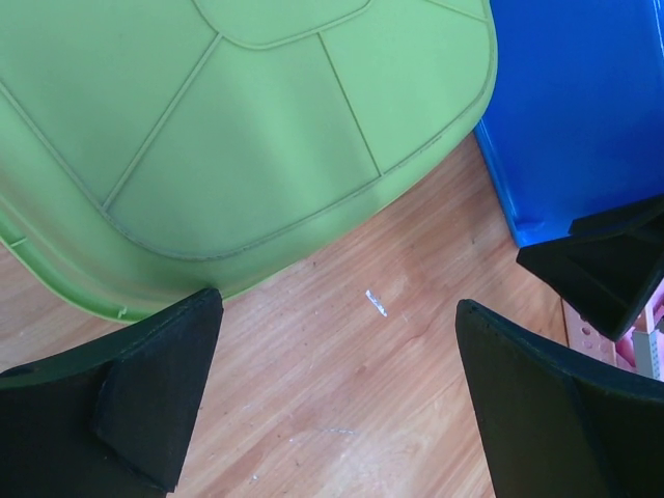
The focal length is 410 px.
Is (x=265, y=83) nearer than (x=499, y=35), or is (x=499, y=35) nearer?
(x=265, y=83)

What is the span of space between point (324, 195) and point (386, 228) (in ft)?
0.42

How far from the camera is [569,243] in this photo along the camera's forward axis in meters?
0.24

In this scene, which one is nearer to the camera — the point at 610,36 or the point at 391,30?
the point at 391,30

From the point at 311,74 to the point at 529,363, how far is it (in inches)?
5.02

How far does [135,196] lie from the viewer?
0.419ft

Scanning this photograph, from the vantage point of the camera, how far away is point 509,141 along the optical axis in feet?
1.00

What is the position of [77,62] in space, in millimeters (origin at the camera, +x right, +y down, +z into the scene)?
(-77, -56, 119)

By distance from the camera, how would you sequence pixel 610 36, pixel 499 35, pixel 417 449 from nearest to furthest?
pixel 610 36, pixel 499 35, pixel 417 449

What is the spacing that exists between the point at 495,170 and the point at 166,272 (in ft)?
0.91

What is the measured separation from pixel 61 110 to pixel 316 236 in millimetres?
93

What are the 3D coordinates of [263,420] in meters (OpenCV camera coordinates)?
(-0.045, 0.101, 0.243)

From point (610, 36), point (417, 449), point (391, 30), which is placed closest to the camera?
point (391, 30)

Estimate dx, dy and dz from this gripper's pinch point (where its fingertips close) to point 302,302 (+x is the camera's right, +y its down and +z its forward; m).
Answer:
(-0.022, 0.012, 0.103)

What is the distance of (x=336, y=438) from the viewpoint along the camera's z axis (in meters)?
0.27

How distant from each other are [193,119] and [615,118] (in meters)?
0.25

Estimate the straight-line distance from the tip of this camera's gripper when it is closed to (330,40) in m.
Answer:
0.10

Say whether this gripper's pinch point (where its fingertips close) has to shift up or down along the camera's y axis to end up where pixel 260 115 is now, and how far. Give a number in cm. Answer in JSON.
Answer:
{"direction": "up", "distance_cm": 6.9}

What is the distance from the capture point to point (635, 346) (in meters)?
0.35

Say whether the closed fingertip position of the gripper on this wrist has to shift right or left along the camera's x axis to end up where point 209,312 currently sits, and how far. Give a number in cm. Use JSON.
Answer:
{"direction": "left", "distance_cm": 4.3}

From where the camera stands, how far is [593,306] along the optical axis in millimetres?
234

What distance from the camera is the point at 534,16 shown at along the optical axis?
0.25 m

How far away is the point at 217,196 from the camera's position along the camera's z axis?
0.14m

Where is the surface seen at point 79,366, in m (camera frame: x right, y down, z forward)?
(-0.049, 0.022, 0.076)

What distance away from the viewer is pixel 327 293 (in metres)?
0.26

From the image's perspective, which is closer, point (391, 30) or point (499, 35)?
point (391, 30)
